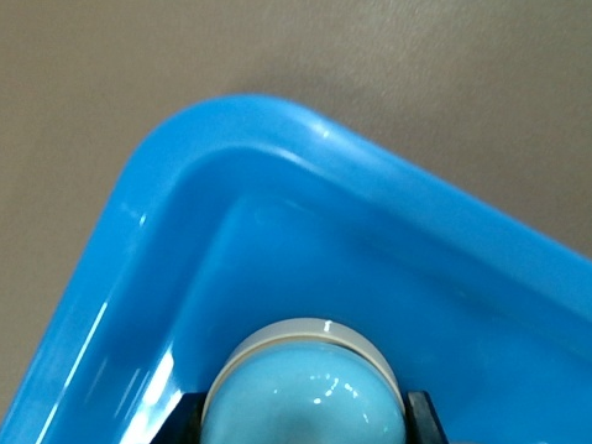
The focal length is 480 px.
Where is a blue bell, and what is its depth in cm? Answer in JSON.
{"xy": [304, 416], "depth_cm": 12.0}
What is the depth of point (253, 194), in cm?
15.0
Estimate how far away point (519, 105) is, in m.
0.150
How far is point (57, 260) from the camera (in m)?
0.158
